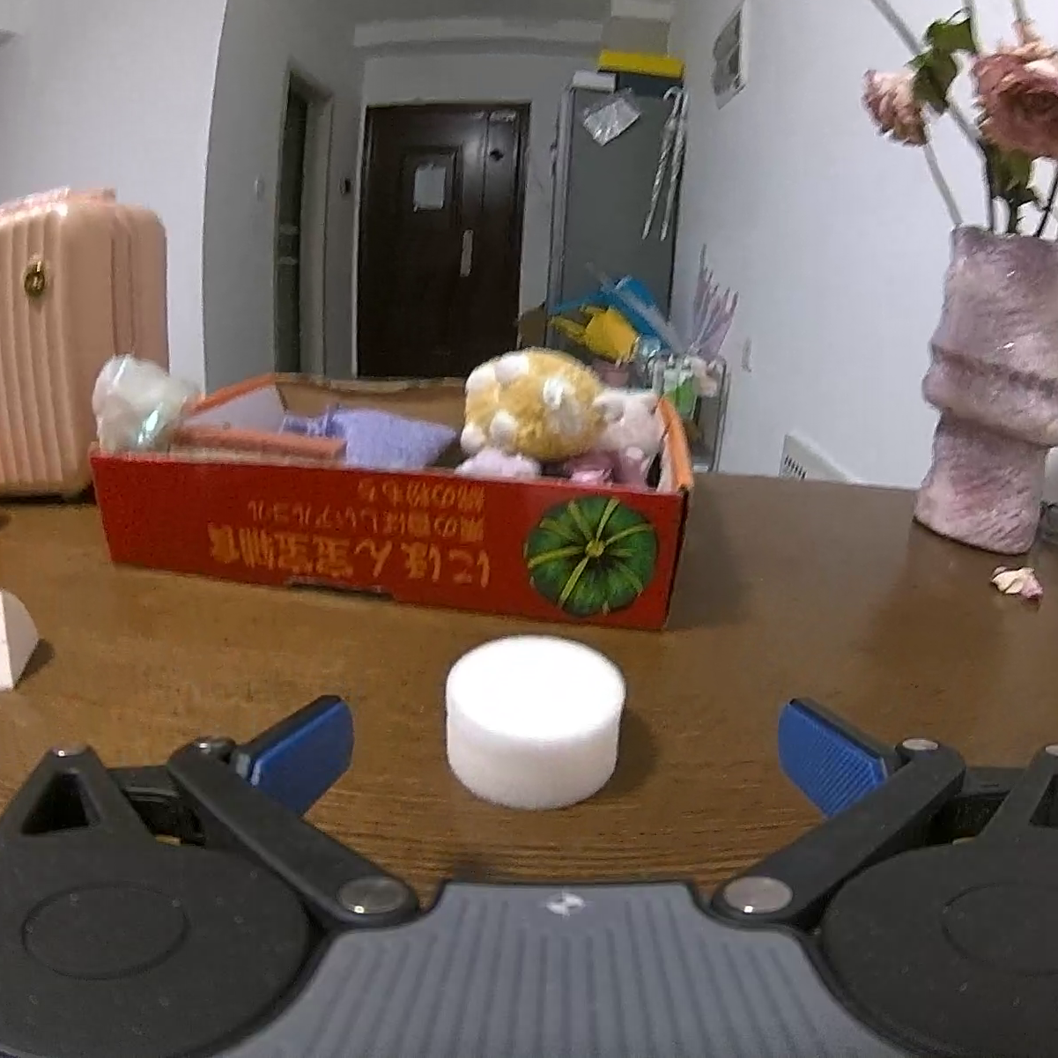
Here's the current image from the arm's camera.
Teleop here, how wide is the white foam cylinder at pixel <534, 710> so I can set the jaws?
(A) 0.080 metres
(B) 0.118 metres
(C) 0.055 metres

(C) 0.055 metres

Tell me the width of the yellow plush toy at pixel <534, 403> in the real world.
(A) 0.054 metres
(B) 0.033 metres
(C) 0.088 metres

(A) 0.054 metres

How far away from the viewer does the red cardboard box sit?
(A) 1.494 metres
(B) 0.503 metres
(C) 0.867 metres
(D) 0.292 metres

(D) 0.292 metres

